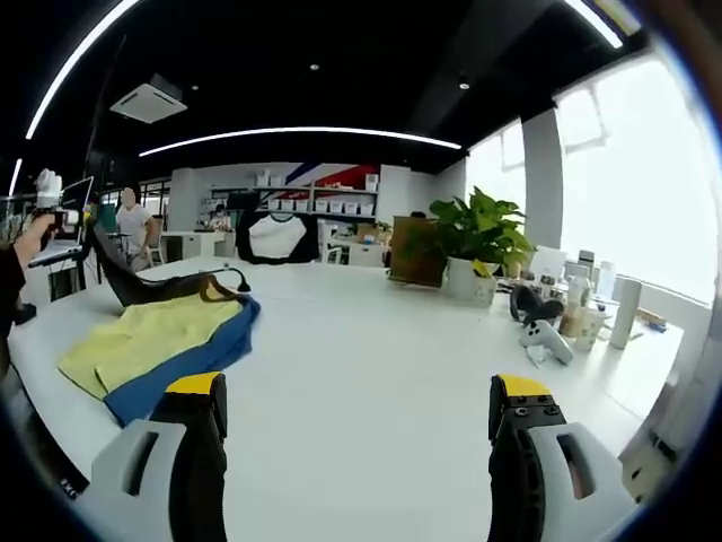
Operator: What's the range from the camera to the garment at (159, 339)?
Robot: About 10.5 inches.
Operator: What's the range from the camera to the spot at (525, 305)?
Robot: About 20.8 inches.
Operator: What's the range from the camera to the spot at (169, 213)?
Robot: About 198.1 inches.
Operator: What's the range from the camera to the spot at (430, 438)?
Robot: About 7.1 inches.
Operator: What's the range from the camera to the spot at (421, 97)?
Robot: About 96.6 inches.
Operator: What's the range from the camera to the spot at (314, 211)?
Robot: About 199.6 inches.
